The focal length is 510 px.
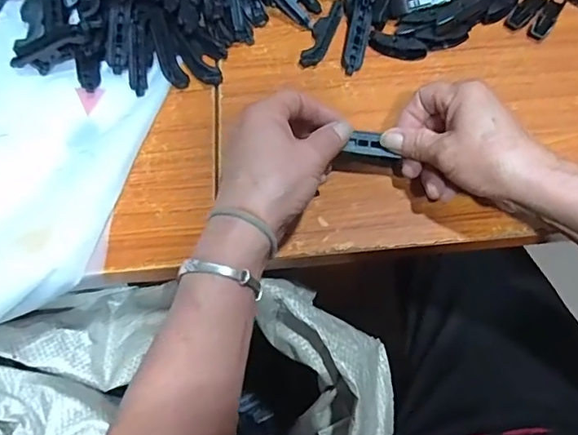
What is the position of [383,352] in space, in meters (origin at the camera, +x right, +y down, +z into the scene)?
(0.088, 0.125, 0.466)

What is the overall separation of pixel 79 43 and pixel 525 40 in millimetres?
390

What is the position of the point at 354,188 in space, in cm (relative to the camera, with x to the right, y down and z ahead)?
(5.4, -2.3, 40.9)

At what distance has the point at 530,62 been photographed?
432 millimetres

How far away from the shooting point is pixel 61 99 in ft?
1.51

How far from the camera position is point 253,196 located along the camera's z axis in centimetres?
31.3

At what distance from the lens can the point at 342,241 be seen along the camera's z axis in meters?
0.40

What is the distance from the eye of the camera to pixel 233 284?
301mm

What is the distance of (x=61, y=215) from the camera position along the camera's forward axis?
16.60 inches

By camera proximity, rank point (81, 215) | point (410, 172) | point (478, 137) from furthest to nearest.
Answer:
point (81, 215), point (410, 172), point (478, 137)

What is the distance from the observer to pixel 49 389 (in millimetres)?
459

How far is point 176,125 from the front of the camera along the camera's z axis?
1.469ft

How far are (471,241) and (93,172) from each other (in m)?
0.31

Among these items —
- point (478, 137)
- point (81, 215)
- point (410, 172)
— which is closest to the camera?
point (478, 137)

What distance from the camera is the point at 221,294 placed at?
0.30 meters

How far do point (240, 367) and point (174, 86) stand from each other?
26.1cm

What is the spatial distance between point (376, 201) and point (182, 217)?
15.7cm

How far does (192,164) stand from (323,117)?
12.3cm

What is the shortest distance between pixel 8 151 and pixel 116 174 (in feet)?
0.28

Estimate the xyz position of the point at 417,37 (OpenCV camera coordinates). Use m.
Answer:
(0.114, -0.160, 0.437)

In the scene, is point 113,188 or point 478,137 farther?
point 113,188

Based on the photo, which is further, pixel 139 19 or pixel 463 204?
pixel 139 19

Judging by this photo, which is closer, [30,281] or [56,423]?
[30,281]
